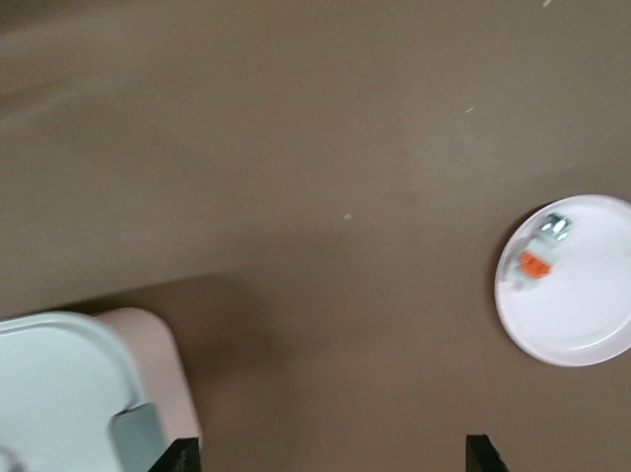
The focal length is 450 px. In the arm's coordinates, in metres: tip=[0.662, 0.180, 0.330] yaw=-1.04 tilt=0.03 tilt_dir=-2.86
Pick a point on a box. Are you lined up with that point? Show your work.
Box: pixel (58, 395)
Going straight down, the gripper lands at: (352, 291)
Gap right in the picture ≈ -0.226 m
Gap up in the picture ≈ -0.053 m
Picture right, in the arm's axes = (cos(yaw), sin(yaw)) = (cos(-1.04), sin(-1.04)) = (0.506, -0.862)
Picture up, in the arm's axes = (-sin(yaw), cos(yaw)) = (0.862, 0.506)
Move = gap right × picture right + gap up × picture up = -0.226 × (0.506, -0.862) + (-0.053) × (0.862, 0.506) = (-0.160, 0.168) m
Target = tip + move = (0.662, 0.180) + (-0.160, 0.168) = (0.502, 0.348) m
Length of the move = √((-0.160)² + 0.168²) = 0.232 m
Lined up (within 0.02 m)? 0.232 ≥ 0.02, so no
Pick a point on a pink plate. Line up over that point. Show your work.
Pink plate: pixel (582, 279)
Going straight down, the gripper lands at: (352, 291)
Gap right in the picture ≈ 0.254 m
Gap up in the picture ≈ 0.010 m
Picture right, in the arm's axes = (cos(yaw), sin(yaw)) = (cos(-1.04), sin(-1.04)) = (0.506, -0.862)
Picture up, in the arm's axes = (-sin(yaw), cos(yaw)) = (0.862, 0.506)
Move = gap right × picture right + gap up × picture up = 0.254 × (0.506, -0.862) + 0.010 × (0.862, 0.506) = (0.137, -0.214) m
Target = tip + move = (0.662, 0.180) + (0.137, -0.214) = (0.799, -0.034) m
Length of the move = √(0.137² + (-0.214)²) = 0.254 m
Lined up before the move (within 0.02 m)? 0.254 ≥ 0.02, so no
